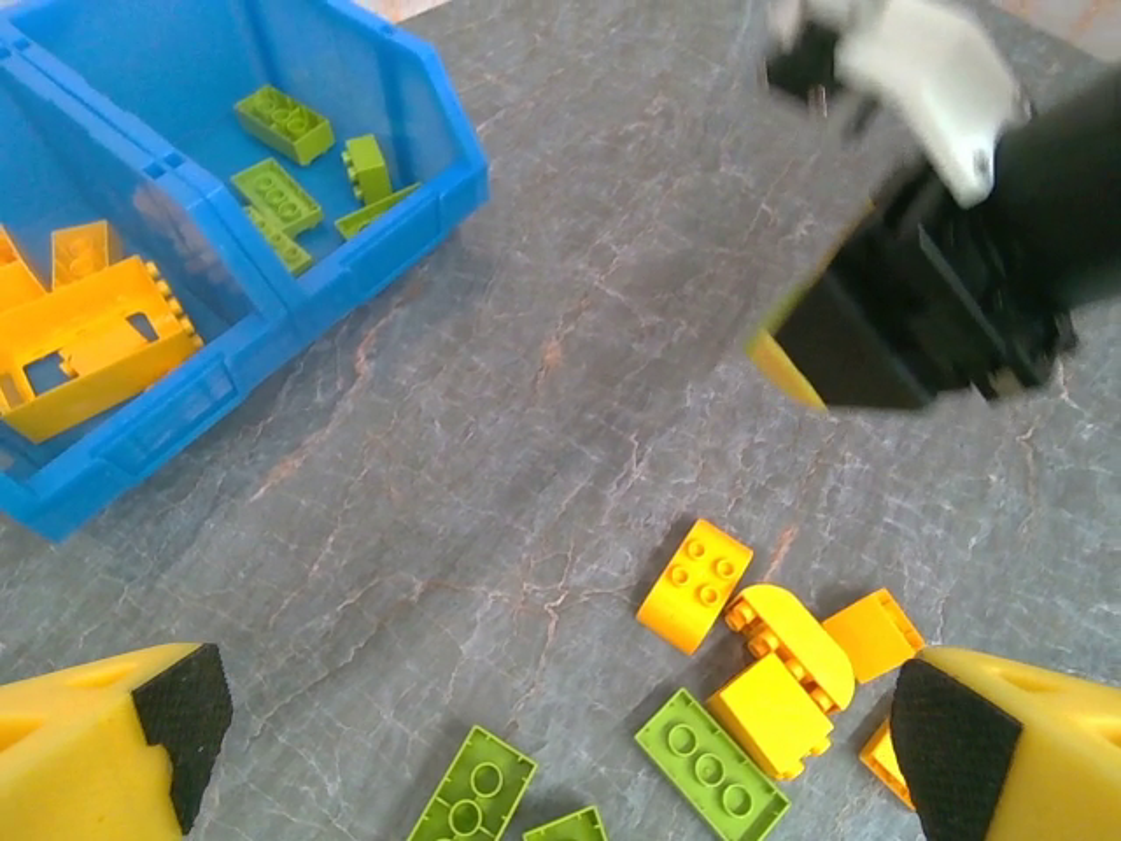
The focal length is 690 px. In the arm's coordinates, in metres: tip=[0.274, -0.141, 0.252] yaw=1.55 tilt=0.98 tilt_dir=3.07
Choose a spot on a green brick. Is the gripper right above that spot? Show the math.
Green brick: at (719, 778)
Going straight down, the gripper lands at: (532, 776)
Offset right in the picture ≈ 0.081 m
Offset up in the picture ≈ 0.000 m
Picture right, in the arm's axes = (cos(yaw), sin(yaw)) = (cos(1.55), sin(1.55)) = (0.021, 1.000)
Picture up, in the arm's axes = (-sin(yaw), cos(yaw)) = (-1.000, 0.021)
Move = offset right · picture right + offset up · picture up = 0.081 · (0.021, 1.000) + 0.000 · (-1.000, 0.021) = (0.002, 0.081) m
Goal = tip + move = (0.274, -0.141) + (0.002, 0.081) = (0.276, -0.060) m
Length of the move = √(0.002² + 0.081²) = 0.081 m
Lined up (within 0.02 m)? 0.081 ≥ 0.02, so no
